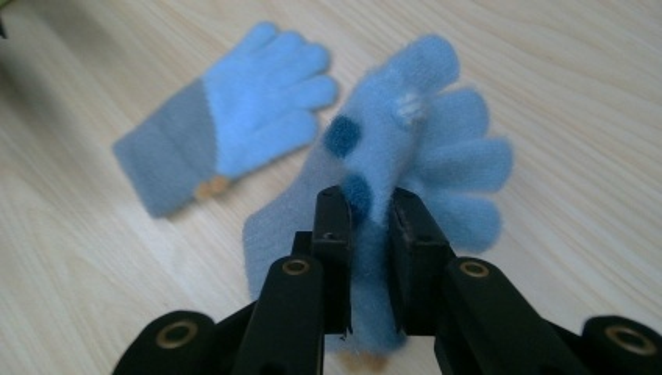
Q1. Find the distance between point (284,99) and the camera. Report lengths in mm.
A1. 197

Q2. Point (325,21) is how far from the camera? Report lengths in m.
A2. 0.219

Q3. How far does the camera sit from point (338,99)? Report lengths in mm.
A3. 204

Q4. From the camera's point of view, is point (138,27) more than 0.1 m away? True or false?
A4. True.

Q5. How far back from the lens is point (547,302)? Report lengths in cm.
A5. 16.7

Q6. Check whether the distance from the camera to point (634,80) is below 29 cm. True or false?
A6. True.

